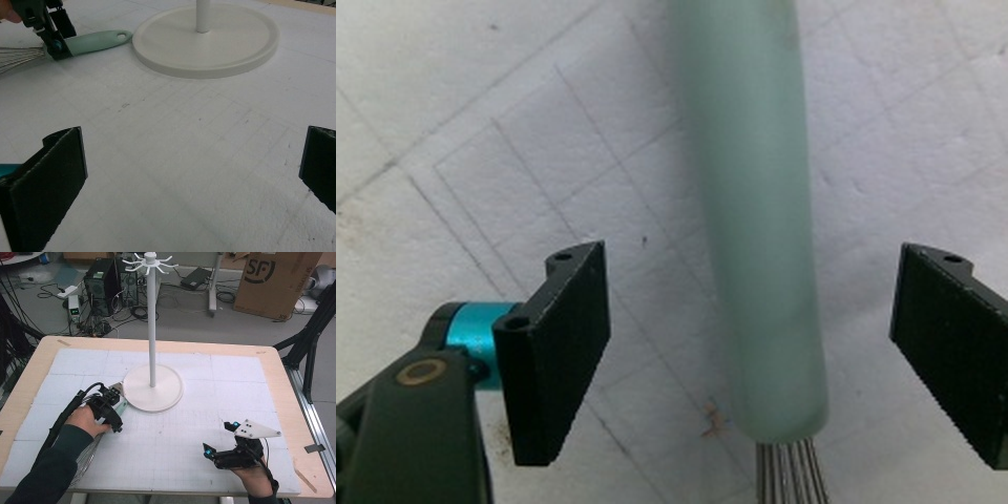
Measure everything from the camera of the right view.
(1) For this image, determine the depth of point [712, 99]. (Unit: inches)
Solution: 3.7 inches, roughly.
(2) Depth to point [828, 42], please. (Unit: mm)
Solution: That's 97 millimetres.
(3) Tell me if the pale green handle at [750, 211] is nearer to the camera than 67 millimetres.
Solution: No
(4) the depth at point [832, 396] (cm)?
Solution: 11.8 centimetres.
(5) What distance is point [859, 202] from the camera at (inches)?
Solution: Around 4.1 inches.
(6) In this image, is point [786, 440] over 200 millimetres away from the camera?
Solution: No
